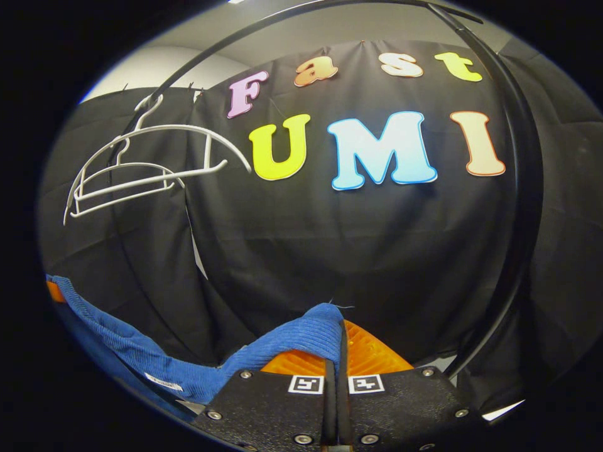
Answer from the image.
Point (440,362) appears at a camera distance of fifty-seven centimetres.
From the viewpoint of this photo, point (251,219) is eighty-one centimetres away.
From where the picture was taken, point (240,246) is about eighty-five centimetres away.
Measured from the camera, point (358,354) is nine centimetres away.
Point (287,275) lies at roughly seventy-six centimetres from the camera.
